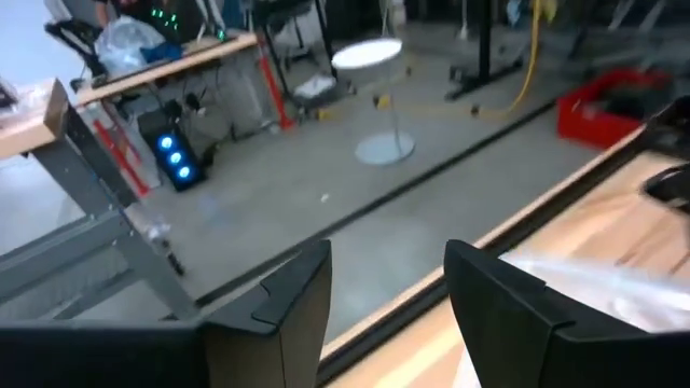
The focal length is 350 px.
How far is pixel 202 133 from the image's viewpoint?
11.503ft

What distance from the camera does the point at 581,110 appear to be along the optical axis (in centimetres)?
207.3

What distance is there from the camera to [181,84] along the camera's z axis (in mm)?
3244

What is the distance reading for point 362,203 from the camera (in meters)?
2.21

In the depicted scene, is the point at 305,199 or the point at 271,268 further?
the point at 305,199

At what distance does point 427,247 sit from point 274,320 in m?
1.79

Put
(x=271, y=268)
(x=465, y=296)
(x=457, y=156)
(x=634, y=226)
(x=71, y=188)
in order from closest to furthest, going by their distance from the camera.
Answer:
(x=465, y=296)
(x=634, y=226)
(x=71, y=188)
(x=271, y=268)
(x=457, y=156)

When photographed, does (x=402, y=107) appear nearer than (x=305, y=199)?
No

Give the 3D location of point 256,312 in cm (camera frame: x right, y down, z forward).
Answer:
(-1.7, 2.1, 6.4)

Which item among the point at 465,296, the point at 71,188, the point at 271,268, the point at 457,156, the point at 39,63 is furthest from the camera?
the point at 39,63

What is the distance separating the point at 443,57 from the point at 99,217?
381.4 cm

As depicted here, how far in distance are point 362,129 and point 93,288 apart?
2306 mm

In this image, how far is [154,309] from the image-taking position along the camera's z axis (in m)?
1.82

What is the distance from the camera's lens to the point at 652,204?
481mm

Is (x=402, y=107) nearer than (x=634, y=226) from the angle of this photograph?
No

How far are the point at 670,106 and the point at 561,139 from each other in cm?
184.8

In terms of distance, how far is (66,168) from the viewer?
0.97 m

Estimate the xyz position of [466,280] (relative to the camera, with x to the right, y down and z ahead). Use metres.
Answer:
(0.030, 0.021, 0.088)

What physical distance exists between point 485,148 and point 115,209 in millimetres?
2131

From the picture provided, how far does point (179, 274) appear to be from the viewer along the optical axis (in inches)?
80.61

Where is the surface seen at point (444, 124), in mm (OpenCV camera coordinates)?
(762, -578, 2752)

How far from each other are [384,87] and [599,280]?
3.48 m

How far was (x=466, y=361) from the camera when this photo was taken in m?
0.38
